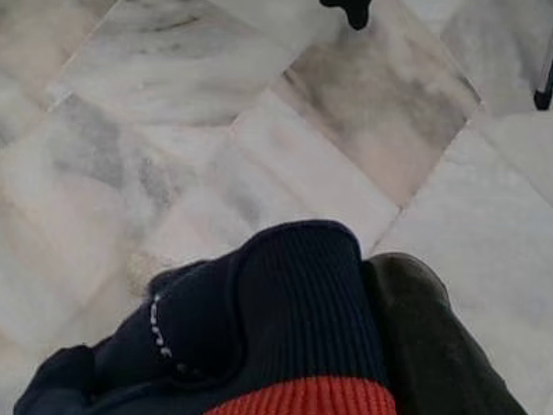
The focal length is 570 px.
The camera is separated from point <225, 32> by 101.1 centimeters.
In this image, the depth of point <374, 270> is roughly 8.1 centimeters.
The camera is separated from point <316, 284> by 7.3 centimeters.
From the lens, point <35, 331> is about 74.1 centimeters away.
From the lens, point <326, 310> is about 6.9 centimeters away.
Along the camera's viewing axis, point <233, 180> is 88.1 centimeters out.
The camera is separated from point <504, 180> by 95.5 centimeters.
